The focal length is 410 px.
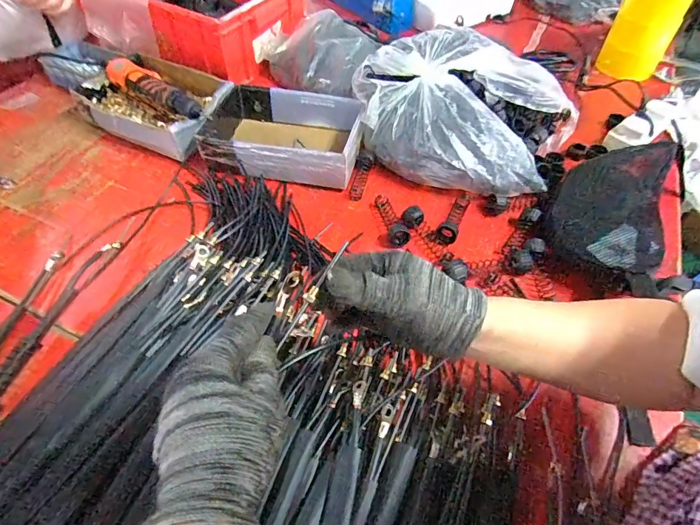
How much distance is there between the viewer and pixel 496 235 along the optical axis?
613 millimetres

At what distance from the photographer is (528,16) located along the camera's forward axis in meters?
1.088

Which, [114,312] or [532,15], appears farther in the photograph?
[532,15]

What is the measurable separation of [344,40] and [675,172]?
25.98 inches

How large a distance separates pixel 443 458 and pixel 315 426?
0.442 ft

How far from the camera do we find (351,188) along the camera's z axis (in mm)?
667

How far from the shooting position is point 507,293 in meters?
0.553

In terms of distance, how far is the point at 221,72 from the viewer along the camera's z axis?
830 millimetres

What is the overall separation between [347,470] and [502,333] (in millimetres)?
210

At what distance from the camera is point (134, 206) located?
64.6 cm

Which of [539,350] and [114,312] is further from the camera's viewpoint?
[114,312]

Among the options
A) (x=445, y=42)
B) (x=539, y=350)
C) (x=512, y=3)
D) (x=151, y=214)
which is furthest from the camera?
(x=512, y=3)

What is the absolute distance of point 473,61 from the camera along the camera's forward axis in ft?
2.320

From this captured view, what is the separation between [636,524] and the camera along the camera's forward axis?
0.341 metres

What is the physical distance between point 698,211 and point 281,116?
1393 mm

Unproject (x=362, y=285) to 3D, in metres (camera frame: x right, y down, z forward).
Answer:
(0.009, 0.016, 0.285)

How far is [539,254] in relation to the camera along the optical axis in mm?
564

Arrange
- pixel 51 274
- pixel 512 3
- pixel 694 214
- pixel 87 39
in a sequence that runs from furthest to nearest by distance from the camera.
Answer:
pixel 694 214 > pixel 512 3 > pixel 87 39 > pixel 51 274

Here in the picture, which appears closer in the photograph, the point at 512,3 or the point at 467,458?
the point at 467,458

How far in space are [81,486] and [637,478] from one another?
0.517 metres

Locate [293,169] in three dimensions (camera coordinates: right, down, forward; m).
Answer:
(-0.090, -0.148, 0.657)

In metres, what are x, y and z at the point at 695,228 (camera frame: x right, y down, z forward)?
(1.179, -0.115, 1.405)

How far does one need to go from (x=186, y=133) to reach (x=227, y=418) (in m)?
0.592
